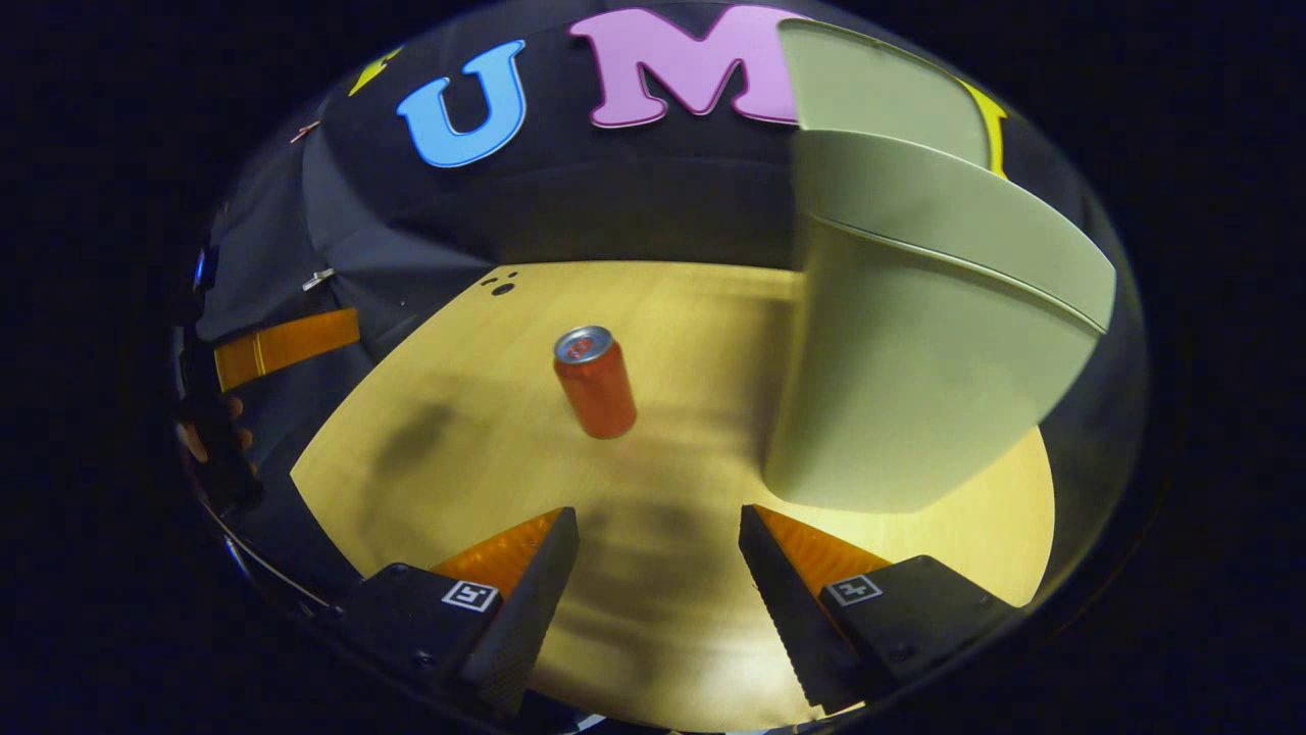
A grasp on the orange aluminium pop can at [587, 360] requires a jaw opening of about 5.6 centimetres.
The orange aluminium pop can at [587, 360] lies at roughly 26.0 centimetres from the camera.
